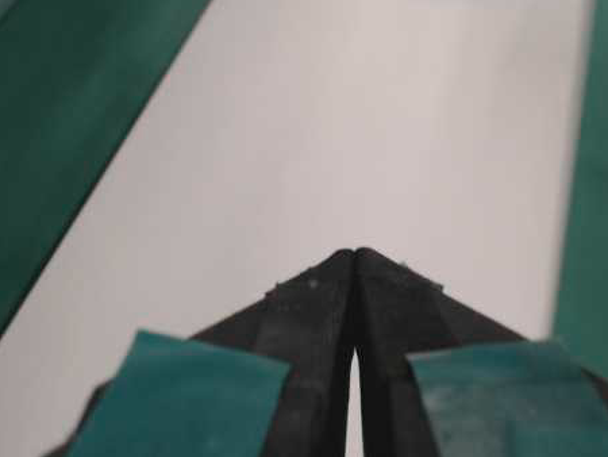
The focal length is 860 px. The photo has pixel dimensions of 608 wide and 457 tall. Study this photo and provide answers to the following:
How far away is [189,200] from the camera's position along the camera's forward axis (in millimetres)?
380

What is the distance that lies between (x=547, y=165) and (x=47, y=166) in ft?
0.751

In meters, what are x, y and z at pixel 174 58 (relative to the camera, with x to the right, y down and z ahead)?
(-0.067, -0.088, 0.449)

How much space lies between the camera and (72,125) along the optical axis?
0.417 m

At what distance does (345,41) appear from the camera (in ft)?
1.488

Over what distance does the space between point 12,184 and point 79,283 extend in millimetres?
70

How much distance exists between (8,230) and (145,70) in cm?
11.8

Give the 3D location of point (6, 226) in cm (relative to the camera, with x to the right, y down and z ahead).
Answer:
(-12.8, -0.1, 37.3)

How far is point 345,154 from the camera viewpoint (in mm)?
398

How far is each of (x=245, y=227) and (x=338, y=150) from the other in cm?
6.2

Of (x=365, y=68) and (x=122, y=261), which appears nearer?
(x=122, y=261)

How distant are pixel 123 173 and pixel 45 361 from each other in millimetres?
102

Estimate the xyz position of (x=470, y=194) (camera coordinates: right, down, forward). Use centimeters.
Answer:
(7.4, -1.5, 38.2)

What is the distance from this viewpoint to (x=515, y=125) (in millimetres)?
409

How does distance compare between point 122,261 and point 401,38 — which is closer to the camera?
point 122,261

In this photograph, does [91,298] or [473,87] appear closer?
[91,298]

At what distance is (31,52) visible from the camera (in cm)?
45.8

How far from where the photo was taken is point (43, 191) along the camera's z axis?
1.269 ft

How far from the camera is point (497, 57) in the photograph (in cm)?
44.2

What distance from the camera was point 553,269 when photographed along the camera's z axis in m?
0.353

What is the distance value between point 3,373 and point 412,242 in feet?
0.560
